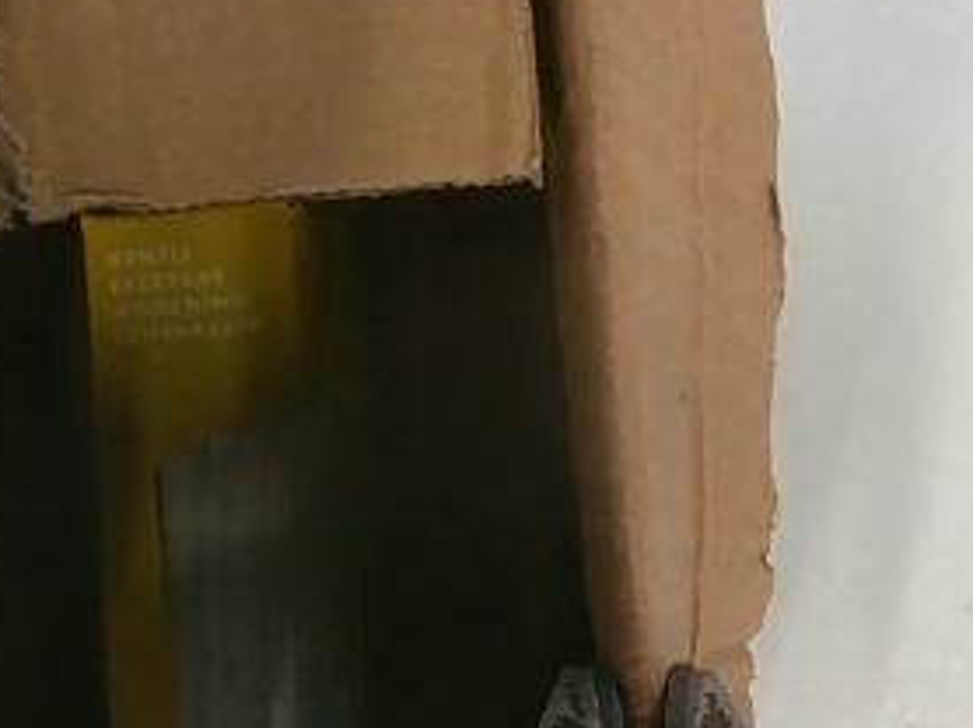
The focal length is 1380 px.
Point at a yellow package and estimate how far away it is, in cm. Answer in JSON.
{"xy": [232, 645], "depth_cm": 23.5}
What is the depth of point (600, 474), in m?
0.145
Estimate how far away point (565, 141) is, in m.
0.146
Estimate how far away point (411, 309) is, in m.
0.247
